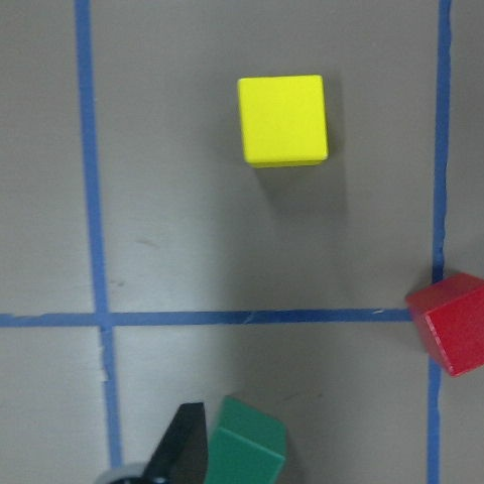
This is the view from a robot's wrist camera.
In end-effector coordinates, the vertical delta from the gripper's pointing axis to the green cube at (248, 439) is 11 centimetres down.
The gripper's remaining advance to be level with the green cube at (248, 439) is 18 centimetres.
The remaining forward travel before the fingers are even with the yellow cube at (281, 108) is 17 centimetres.
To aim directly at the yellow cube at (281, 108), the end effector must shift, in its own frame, up.
